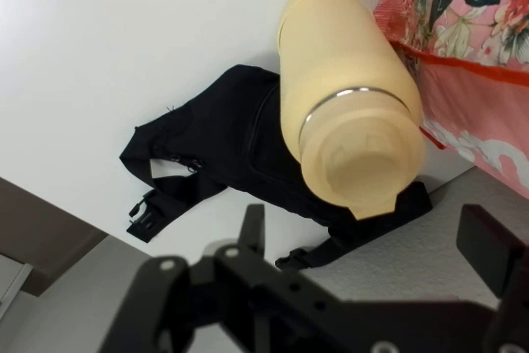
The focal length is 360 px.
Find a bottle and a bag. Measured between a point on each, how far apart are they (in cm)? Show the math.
Bottle: at (350, 114), depth ≈ 18.1 cm
Bag: at (217, 135), depth ≈ 38.9 cm
Gap across the image ≈ 11.2 cm
Depth gap = 38.9 - 18.1 = 20.8 cm
Distance = sqrt(gap across the image^2 + depth gap^2) = sqrt(11.2^2 + 20.8^2) = 23.6 cm
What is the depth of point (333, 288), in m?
0.577
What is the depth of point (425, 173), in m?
0.520
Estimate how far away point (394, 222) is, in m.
0.547
